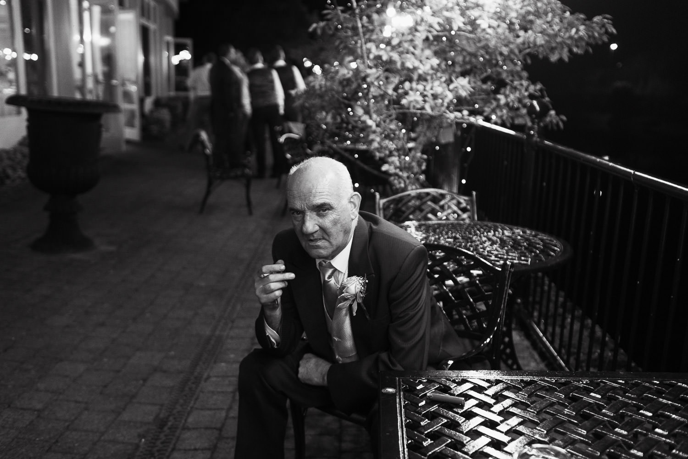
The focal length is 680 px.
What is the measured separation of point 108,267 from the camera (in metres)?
6.30

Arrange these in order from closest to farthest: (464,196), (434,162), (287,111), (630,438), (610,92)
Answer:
(630,438)
(464,196)
(610,92)
(434,162)
(287,111)

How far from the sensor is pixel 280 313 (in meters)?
2.52

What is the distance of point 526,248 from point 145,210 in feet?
21.0

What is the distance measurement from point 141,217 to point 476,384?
7.20 m

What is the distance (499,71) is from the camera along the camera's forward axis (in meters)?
5.66

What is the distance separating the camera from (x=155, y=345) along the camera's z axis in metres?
4.61

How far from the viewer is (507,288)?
8.89ft

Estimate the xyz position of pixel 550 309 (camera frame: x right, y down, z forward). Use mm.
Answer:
(1665, 646, 5473)

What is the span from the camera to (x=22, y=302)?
526 cm

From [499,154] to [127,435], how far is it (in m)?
3.72

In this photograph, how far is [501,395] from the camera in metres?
1.88

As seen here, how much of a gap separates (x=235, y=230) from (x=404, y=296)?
5.82m

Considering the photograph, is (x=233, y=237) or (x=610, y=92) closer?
(x=610, y=92)

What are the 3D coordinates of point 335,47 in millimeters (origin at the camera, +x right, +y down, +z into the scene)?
(-81, -1652, 6172)

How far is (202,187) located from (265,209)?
199 centimetres

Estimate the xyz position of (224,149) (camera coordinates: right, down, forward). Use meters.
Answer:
(-2.10, -1.41, 11.98)

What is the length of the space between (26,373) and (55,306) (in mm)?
1225

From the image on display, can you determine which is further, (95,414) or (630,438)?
(95,414)

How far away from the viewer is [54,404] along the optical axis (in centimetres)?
370

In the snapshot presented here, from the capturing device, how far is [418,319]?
2430 millimetres

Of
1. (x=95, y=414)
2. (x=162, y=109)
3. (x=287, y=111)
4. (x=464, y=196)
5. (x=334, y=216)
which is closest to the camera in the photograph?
(x=334, y=216)
